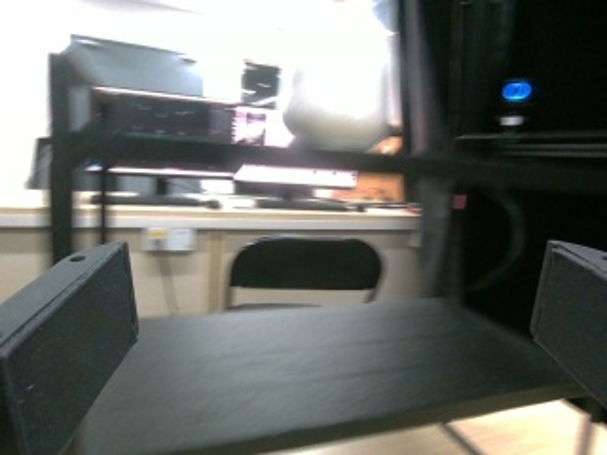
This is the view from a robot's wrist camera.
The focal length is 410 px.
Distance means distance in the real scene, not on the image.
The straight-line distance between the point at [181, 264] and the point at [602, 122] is 136 centimetres.
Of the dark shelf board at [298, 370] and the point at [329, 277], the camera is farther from the point at [329, 277].
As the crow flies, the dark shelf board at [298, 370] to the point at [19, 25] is 395 centimetres.
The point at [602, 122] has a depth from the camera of 119 centimetres.
